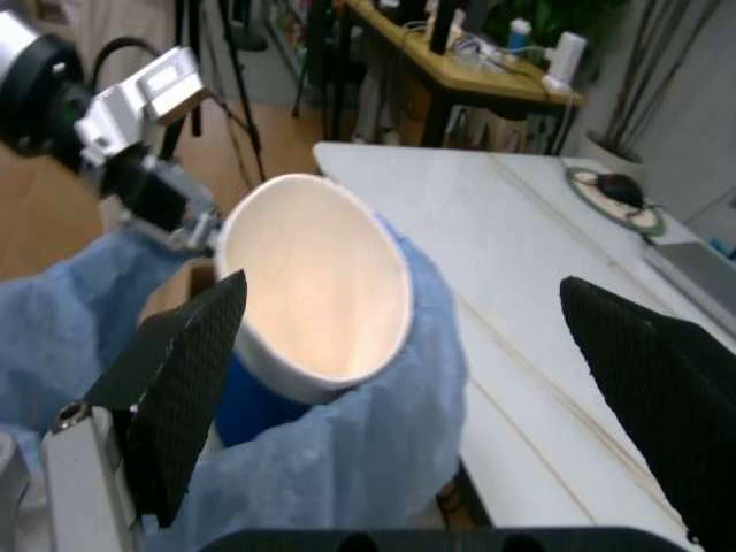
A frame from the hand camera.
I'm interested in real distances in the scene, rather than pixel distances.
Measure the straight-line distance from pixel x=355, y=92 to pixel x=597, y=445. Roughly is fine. A string stretched from pixel x=355, y=92 to pixel x=597, y=445 would measure 2093 millimeters.
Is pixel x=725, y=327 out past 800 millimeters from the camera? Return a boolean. False
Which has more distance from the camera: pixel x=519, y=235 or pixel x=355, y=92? Of pixel x=355, y=92 and pixel x=519, y=235, the more remote from the camera is pixel x=355, y=92.
